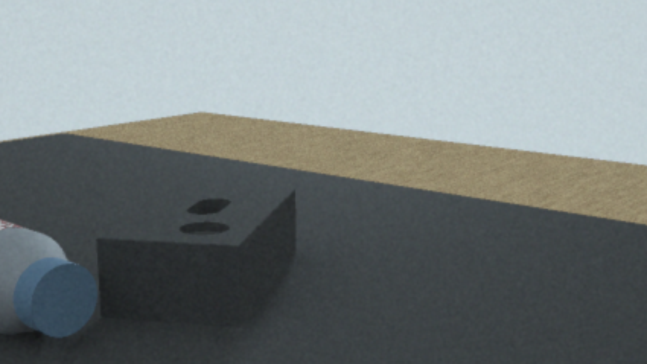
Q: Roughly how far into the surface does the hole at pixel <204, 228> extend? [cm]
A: 0.4 centimeters.
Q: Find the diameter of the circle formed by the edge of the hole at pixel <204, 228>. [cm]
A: 2.3 centimeters.
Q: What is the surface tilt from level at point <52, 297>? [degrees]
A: 90 degrees.
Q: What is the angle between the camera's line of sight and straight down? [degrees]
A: 78 degrees.
